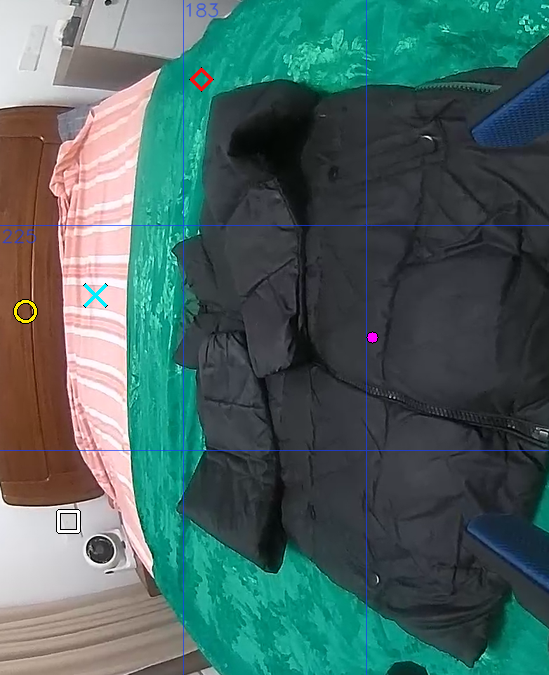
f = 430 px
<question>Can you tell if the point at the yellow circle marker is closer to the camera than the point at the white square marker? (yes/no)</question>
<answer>yes</answer>
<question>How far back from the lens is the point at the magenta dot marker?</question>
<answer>roughly 29.5 centimetres</answer>
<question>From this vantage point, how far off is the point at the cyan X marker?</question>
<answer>roughly 147.9 centimetres</answer>
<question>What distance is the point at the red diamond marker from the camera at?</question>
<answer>roughly 73.0 centimetres</answer>
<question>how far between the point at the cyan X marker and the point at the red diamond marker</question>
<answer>roughly 96.7 centimetres</answer>
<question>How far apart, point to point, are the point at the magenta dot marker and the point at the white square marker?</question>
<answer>roughly 234.3 centimetres</answer>
